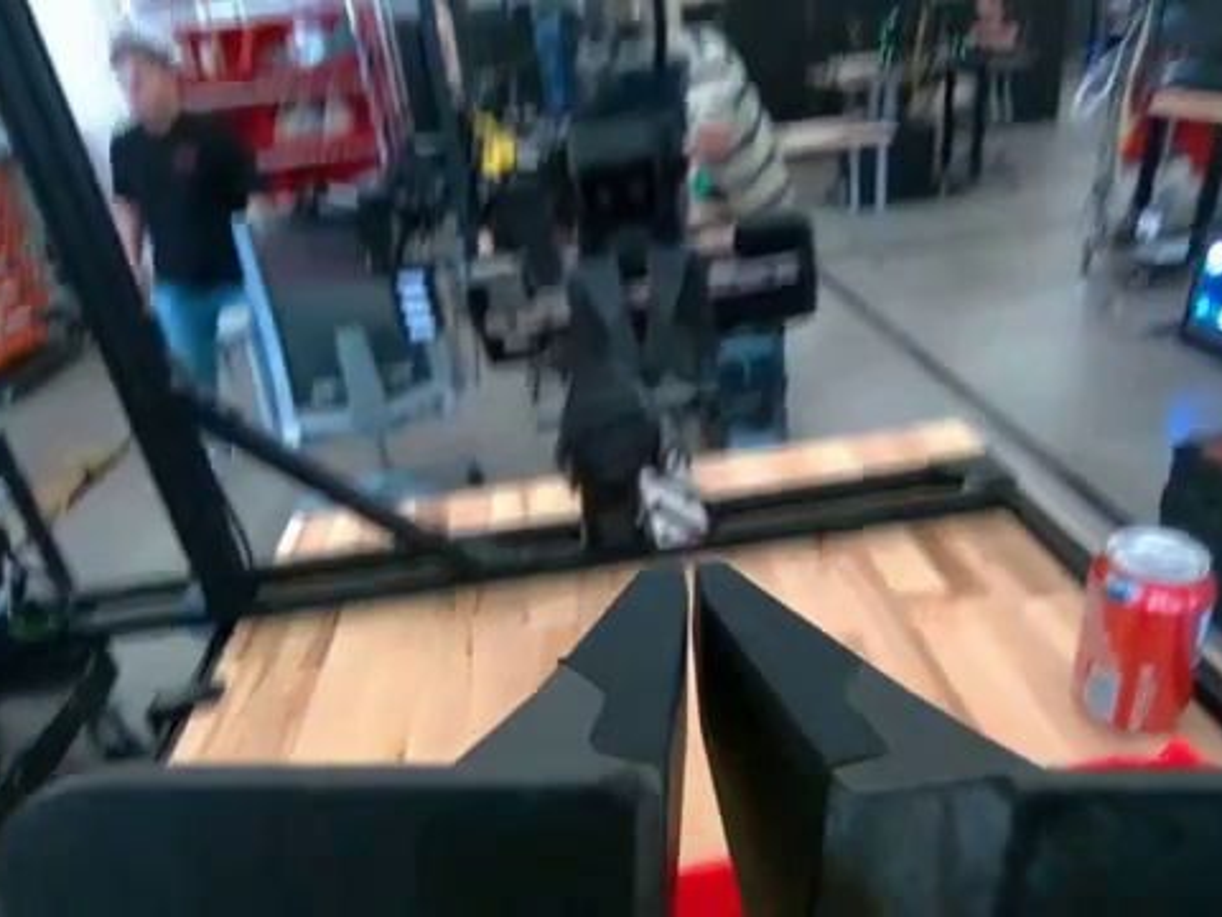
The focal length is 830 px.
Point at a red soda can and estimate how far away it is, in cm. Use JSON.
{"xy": [1154, 587], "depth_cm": 47.8}
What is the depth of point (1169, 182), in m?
4.163
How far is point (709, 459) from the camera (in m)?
0.914
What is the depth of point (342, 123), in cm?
441.8
